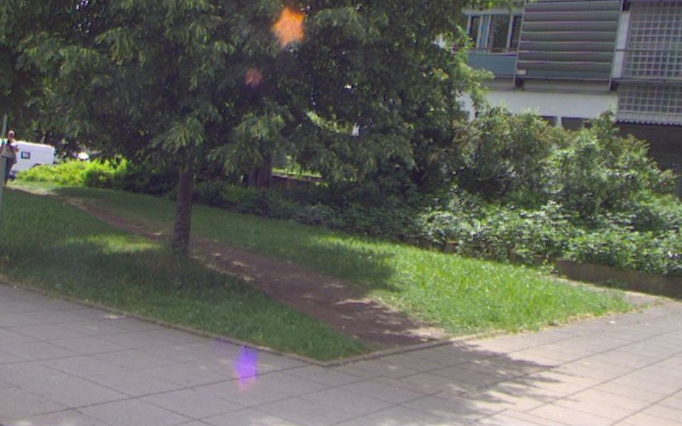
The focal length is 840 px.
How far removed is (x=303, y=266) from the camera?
1261 centimetres

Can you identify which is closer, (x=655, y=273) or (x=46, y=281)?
(x=46, y=281)

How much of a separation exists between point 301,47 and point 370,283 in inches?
172

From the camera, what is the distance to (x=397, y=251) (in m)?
16.9

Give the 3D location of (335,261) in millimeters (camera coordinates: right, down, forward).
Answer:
(-103, 727, 13384)

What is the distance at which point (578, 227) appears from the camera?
20026 millimetres

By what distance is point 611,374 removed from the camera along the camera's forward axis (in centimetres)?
836

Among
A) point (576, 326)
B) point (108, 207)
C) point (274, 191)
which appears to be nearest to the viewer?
point (576, 326)

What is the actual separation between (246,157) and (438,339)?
2763 millimetres

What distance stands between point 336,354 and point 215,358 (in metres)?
1.13

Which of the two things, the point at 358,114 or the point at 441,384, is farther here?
the point at 358,114

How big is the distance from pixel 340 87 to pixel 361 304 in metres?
2.58

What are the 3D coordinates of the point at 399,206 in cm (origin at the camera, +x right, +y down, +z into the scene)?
(149, -16, 2288)

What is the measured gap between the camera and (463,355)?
8.23 metres

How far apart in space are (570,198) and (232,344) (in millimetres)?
15492

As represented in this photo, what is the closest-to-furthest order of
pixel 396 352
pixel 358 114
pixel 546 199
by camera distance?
pixel 396 352
pixel 358 114
pixel 546 199

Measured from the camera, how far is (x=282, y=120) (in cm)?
860

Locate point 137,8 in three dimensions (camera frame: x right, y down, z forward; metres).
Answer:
(-1.88, -1.81, 7.61)

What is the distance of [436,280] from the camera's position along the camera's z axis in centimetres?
1271

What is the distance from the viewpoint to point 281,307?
8.98 m

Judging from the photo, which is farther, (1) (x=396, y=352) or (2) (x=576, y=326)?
(2) (x=576, y=326)

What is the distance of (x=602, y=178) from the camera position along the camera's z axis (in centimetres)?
2020

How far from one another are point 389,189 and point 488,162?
279 cm
